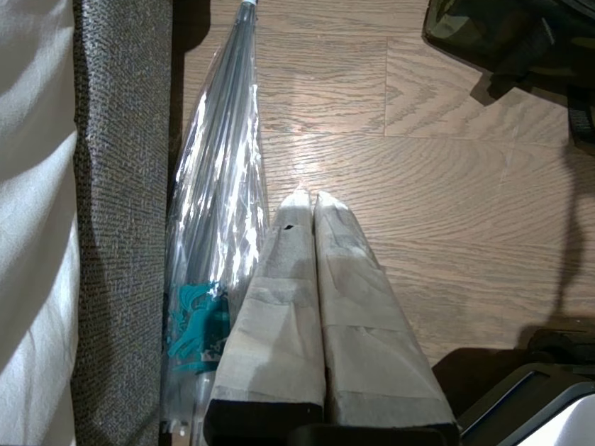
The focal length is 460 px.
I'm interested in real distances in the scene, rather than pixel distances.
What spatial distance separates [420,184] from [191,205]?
0.294m

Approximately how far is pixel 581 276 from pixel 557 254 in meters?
0.041

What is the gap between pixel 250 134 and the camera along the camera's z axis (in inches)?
22.79

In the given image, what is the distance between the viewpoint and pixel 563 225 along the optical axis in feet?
2.019

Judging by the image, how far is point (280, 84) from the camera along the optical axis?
60.7 centimetres

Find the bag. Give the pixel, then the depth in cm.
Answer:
(493, 17), 49.5 cm

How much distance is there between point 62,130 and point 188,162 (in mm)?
314

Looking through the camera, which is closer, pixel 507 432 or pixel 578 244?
pixel 507 432

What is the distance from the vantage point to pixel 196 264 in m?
0.517

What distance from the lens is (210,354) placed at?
494 millimetres

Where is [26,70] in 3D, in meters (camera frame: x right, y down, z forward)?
(-0.128, -0.072, 0.209)

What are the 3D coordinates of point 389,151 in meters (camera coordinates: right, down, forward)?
(0.117, -0.092, 0.610)

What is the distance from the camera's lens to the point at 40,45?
221mm

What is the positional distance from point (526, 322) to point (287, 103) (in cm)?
41.8

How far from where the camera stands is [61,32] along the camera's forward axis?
24.4 cm

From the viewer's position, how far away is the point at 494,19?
49.7 cm

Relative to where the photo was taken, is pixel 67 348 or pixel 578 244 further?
pixel 578 244

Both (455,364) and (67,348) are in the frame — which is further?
(455,364)
